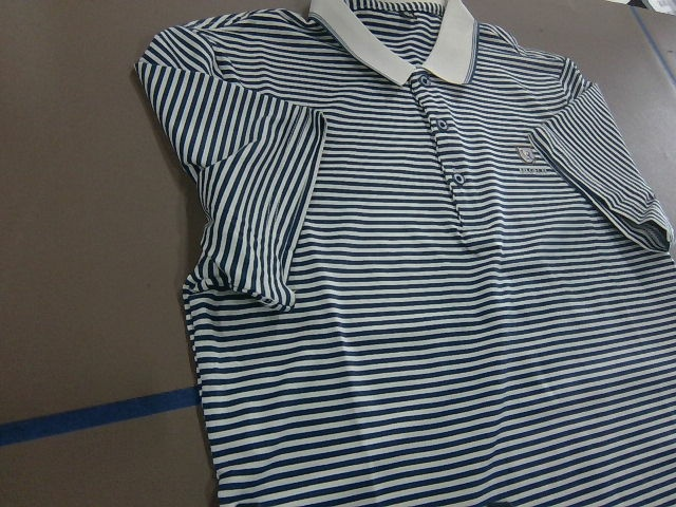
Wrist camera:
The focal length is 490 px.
Is pixel (570, 479) in excess of 55 cm from the lens? Reply YES or NO.
NO
Where along the depth axis is pixel (537, 470), counting from the camera? Tell me briefly.
The range from the camera to pixel (537, 470) is 31.8 cm.
Pixel (341, 96) is less than 20 cm from camera, true? Reply YES or NO.
NO
